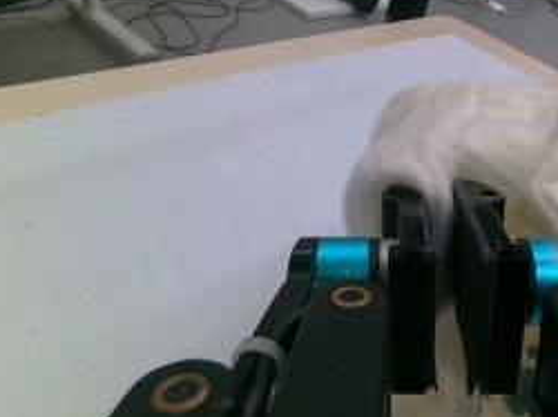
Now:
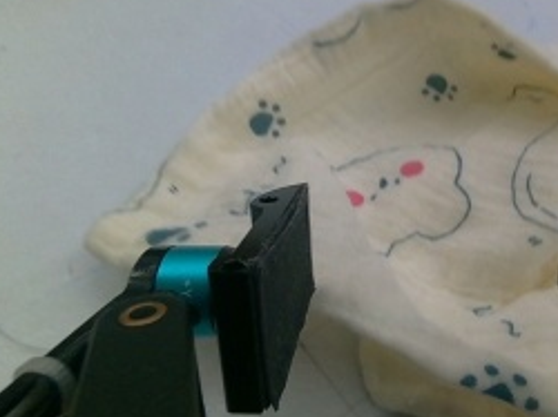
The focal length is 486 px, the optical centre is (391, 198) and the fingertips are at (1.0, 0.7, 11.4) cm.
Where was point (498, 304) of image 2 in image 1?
out of view
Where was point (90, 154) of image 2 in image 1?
[99, 328]
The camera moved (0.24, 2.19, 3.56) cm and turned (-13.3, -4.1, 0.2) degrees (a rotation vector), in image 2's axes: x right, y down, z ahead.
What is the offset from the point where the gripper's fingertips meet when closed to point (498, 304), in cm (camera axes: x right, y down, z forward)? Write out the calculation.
Match in image 1: out of view, so can't triangulate
Depth by eye ≈ 13.9 cm
Right of the camera = (x - centre x) * depth / focal length = (498 - 391) * 13.9 / 486 = 3.1 cm
Down from the camera = (y - centre y) * depth / focal length = (304 - 198) * 13.9 / 486 = 3.0 cm
Offset = (right, down, depth) - fingertips = (3.1, 3.0, 13.9) - (1.0, 0.7, 11.4) = (2.1, 2.3, 2.5) cm
Would closing now pinch that exact spot? no
